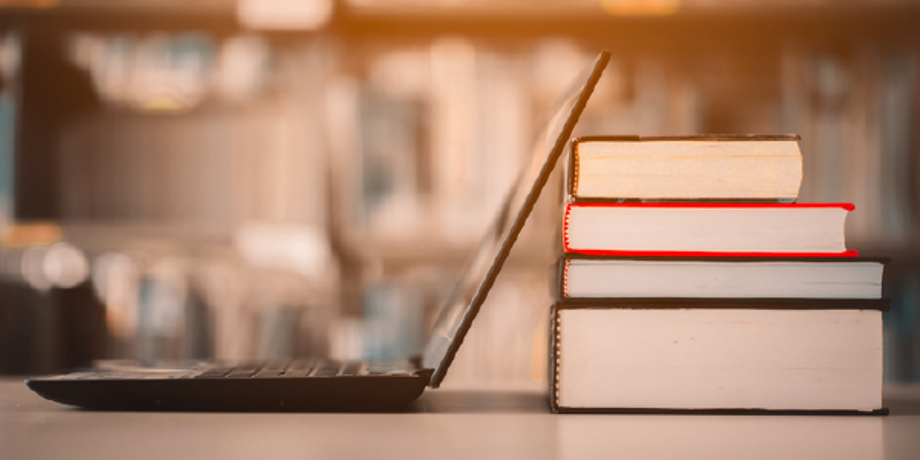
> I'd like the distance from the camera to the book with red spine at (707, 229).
509 mm
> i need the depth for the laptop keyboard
546 mm
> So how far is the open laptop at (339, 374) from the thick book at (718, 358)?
205 mm
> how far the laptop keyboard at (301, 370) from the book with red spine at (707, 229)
246 mm
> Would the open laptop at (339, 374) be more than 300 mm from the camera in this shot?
Yes
